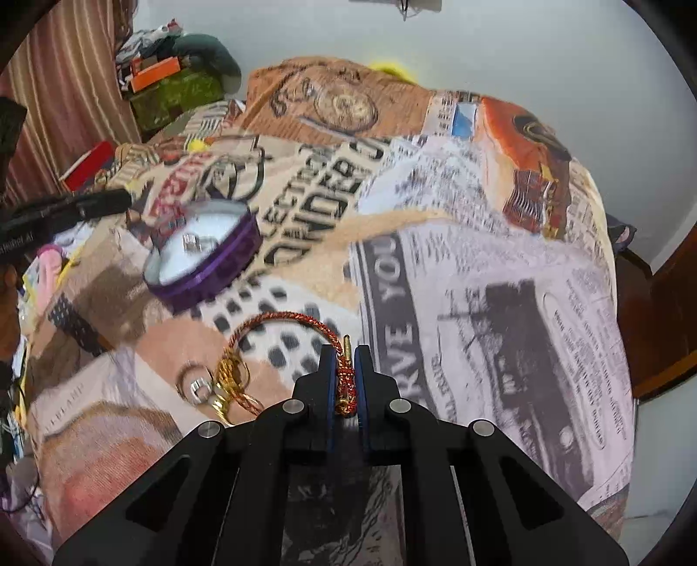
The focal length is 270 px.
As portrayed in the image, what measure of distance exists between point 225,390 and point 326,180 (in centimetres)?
21.8

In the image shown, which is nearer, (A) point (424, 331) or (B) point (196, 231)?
(A) point (424, 331)

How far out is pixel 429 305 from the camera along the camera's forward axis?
0.152 m

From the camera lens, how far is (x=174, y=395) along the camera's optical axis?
0.366 feet

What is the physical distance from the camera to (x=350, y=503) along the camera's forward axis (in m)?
0.085

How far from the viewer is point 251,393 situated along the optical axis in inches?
4.55

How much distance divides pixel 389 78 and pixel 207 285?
66.3 centimetres

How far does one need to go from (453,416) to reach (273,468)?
3.94 inches

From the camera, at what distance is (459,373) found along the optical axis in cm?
13.3

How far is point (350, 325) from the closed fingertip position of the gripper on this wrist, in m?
0.020

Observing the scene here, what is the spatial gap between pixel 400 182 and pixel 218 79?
1.705 m

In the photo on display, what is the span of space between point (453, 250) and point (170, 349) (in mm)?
188

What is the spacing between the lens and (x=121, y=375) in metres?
0.111

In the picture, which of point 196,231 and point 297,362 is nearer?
point 297,362

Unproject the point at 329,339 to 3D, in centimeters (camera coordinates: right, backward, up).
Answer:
(-0.5, -13.5, -2.6)

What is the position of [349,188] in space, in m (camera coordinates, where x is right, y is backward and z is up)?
(0.009, -0.248, 0.096)

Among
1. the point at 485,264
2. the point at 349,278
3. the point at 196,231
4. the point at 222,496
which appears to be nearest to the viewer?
the point at 222,496

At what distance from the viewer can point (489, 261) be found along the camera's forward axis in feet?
0.579

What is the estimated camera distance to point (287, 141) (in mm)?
420

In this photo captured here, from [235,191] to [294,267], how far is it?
0.154 m

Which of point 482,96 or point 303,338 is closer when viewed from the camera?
point 303,338

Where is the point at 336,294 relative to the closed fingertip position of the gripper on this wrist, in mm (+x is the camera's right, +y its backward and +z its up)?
(-3, -18, 33)

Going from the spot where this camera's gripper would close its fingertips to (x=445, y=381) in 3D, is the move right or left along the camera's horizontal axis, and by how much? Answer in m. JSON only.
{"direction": "right", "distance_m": 0.055}

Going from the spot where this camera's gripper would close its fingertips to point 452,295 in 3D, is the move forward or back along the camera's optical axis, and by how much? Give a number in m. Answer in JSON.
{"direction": "forward", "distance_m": 0.028}

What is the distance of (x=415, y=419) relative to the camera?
72 millimetres

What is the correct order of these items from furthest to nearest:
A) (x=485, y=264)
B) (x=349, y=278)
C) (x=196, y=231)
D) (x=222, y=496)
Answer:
(x=196, y=231), (x=485, y=264), (x=349, y=278), (x=222, y=496)

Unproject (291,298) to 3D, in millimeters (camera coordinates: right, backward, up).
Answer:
(-26, -145, -6)
